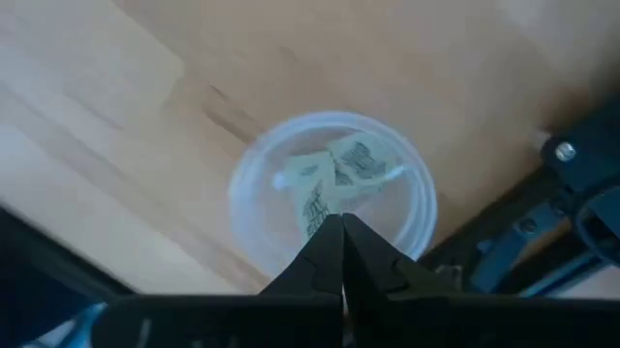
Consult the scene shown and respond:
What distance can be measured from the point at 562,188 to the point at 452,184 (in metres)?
0.06

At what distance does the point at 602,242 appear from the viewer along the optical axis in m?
0.18

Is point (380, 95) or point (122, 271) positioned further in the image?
point (122, 271)

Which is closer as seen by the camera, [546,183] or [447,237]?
[546,183]

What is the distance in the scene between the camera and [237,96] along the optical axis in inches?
7.61

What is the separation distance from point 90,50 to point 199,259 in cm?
15.7

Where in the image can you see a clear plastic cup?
(333,193)

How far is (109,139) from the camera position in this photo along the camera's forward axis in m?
0.21

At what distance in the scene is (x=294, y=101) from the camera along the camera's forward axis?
19.2 centimetres

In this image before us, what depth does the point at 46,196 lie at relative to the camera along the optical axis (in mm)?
231

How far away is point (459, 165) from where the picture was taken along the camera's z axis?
0.651 feet

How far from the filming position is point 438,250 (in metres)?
0.21

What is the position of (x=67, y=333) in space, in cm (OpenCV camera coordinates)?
(-19.6, 12.9, 25.2)

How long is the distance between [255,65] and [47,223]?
205 mm

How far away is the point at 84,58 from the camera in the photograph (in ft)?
0.63

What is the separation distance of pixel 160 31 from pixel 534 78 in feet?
0.71

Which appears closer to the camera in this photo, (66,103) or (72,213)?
(66,103)

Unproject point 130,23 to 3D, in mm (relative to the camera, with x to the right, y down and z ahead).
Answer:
(-105, -88, 182)
